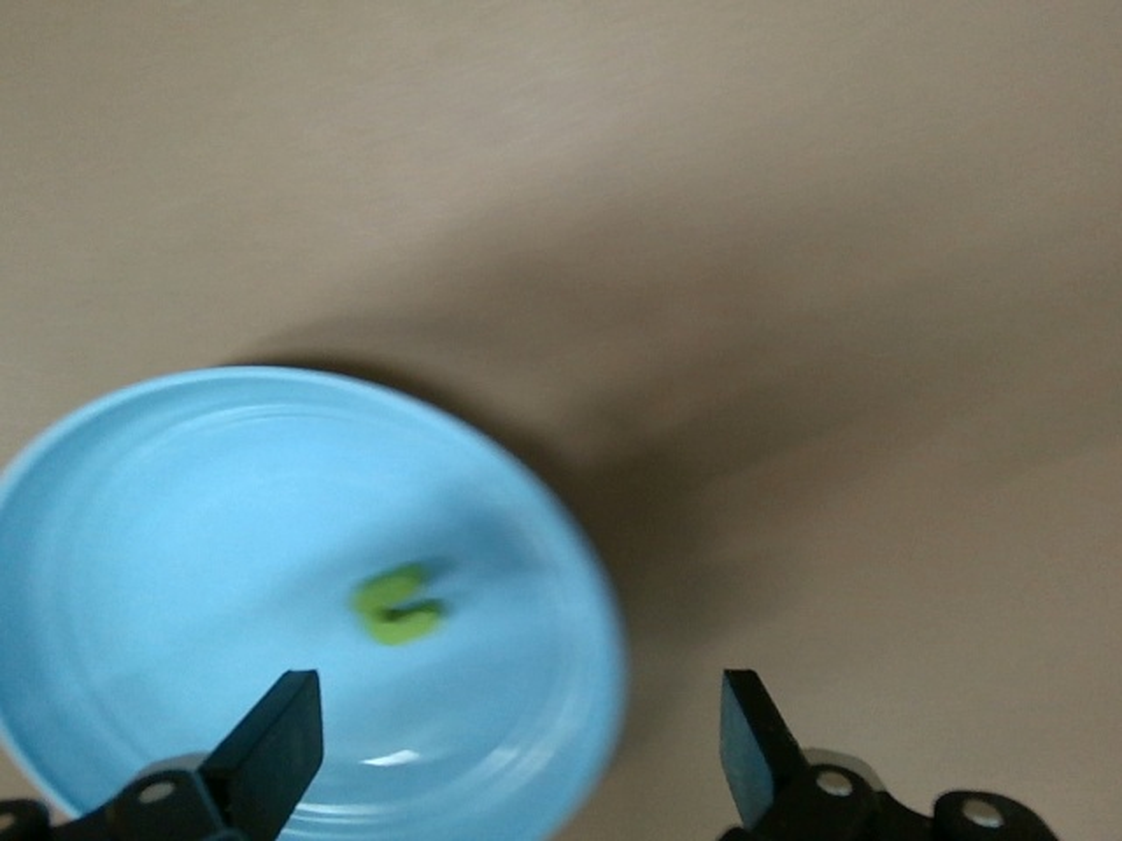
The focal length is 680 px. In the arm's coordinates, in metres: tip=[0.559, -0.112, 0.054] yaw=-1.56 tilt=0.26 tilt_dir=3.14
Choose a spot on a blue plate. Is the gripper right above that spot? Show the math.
Blue plate: pixel (528, 508)
Spot straight below the gripper: (533, 572)
Error right in the picture ≈ -0.001 m
Error up in the picture ≈ 0.025 m
Picture right, in the arm's axes = (cos(yaw), sin(yaw)) = (cos(-1.56), sin(-1.56)) = (0.011, -1.000)
Picture up, in the arm's axes = (-sin(yaw), cos(yaw)) = (1.000, 0.011)
Move = error right × picture right + error up × picture up = -0.001 × (0.011, -1.000) + 0.025 × (1.000, 0.011) = (0.025, 0.001) m
Goal = tip + move = (0.559, -0.112) + (0.025, 0.001) = (0.584, -0.111) m
Distance to move = √(0.025² + 0.001²) = 0.025 m
Lined up (within 0.02 m)? 0.025 ≥ 0.02, so no
